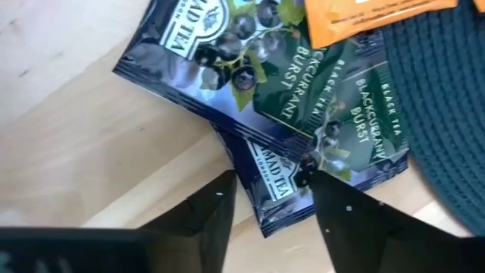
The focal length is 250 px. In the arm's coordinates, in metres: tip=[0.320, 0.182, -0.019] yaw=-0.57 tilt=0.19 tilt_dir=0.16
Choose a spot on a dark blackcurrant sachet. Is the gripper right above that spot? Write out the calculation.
Dark blackcurrant sachet: pixel (318, 144)
Going straight down, the gripper lands at: (267, 181)
Error right in the image ≈ 0.014 m
Error up in the image ≈ 0.021 m
Image right, in the arm's axes = (cos(yaw), sin(yaw)) = (cos(-0.57), sin(-0.57)) = (0.842, -0.540)
Image up, in the arm's axes = (-sin(yaw), cos(yaw)) = (0.540, 0.842)
Move = error right · image right + error up · image up = 0.014 · (0.842, -0.540) + 0.021 · (0.540, 0.842) = (0.023, 0.010) m
New position = tip + move = (0.320, 0.182) + (0.023, 0.010) = (0.343, 0.192) m
Distance to move = √(0.023² + 0.010²) = 0.025 m
Lined up (within 0.02 m)? 0.025 ≥ 0.02, so no
